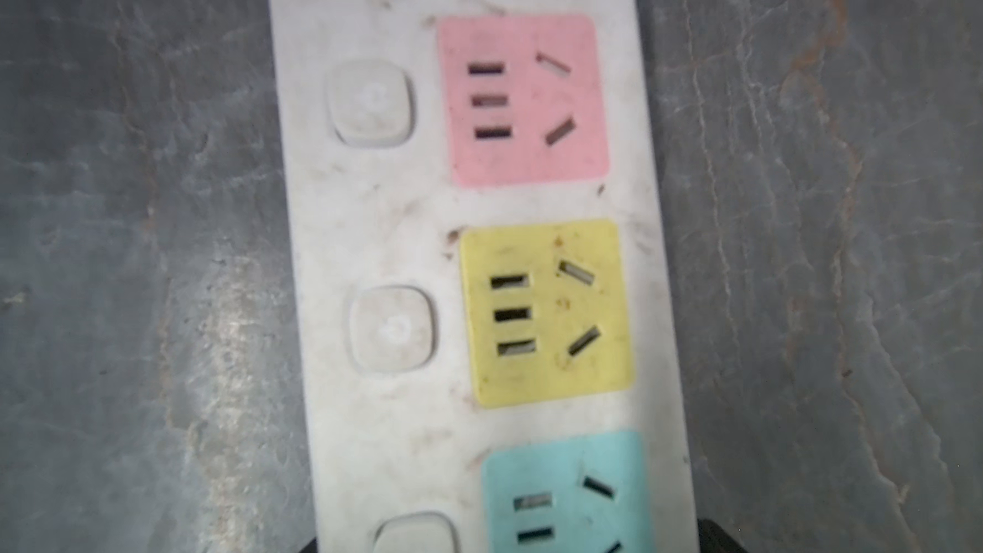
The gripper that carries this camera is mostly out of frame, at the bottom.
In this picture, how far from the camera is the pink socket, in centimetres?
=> 7.9 centimetres.
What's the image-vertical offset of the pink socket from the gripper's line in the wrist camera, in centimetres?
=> Up: 9.3 centimetres.
